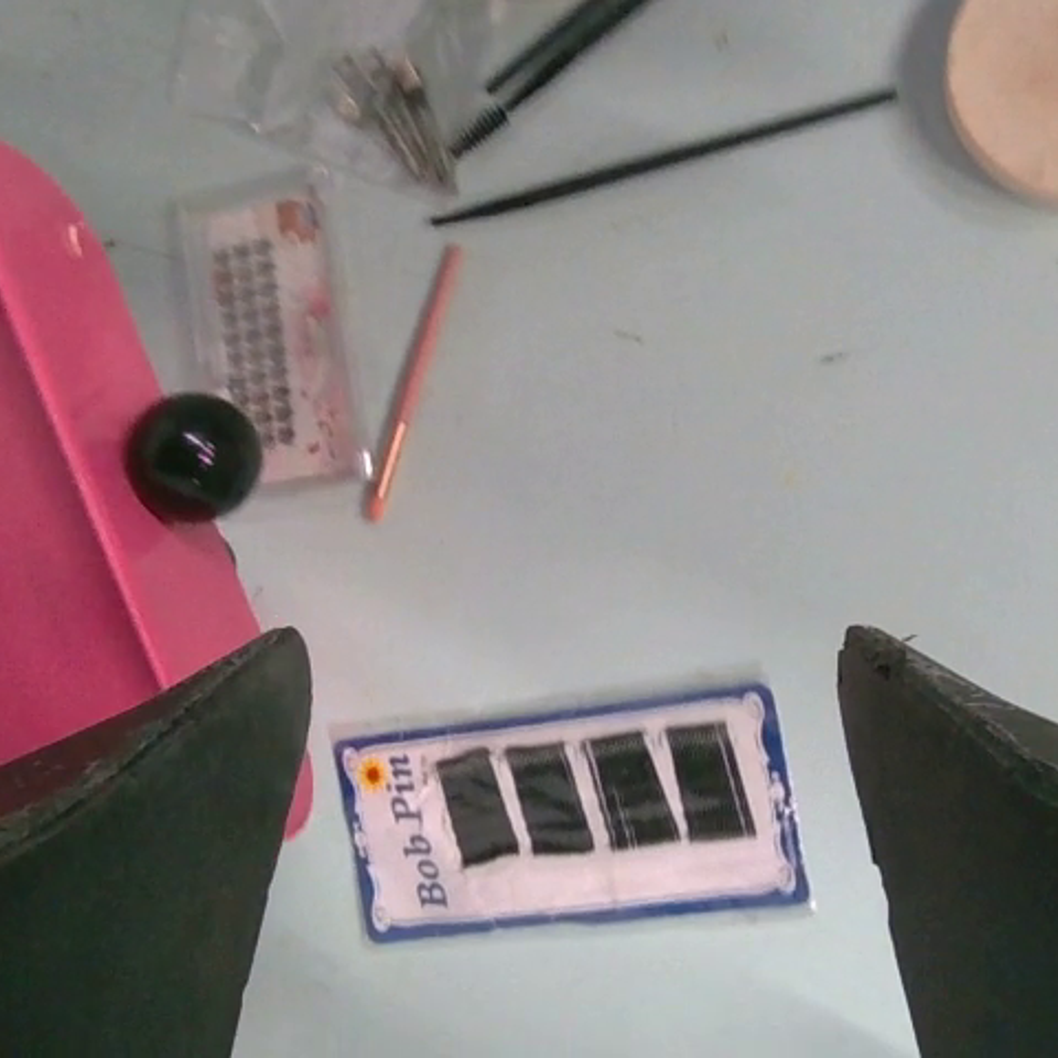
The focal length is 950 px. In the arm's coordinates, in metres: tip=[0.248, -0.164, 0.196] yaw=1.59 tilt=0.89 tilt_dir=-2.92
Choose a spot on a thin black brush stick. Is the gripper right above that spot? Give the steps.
Thin black brush stick: pixel (664, 159)
Spot straight below the gripper: (711, 572)
Offset right in the picture ≈ -0.015 m
Offset up in the picture ≈ 0.144 m
Picture right, in the arm's axes = (cos(yaw), sin(yaw)) = (cos(1.59), sin(1.59)) = (-0.019, 1.000)
Picture up, in the arm's axes = (-sin(yaw), cos(yaw)) = (-1.000, -0.019)
Move = offset right * picture right + offset up * picture up = -0.015 * (-0.019, 1.000) + 0.144 * (-1.000, -0.019) = (-0.144, -0.018) m
Target = tip + move = (0.248, -0.164) + (-0.144, -0.018) = (0.104, -0.182) m
Length of the move = sqrt((-0.144)^2 + (-0.018)^2) = 0.145 m
Lined up (within 0.02 m)? 0.145 >= 0.02, so no
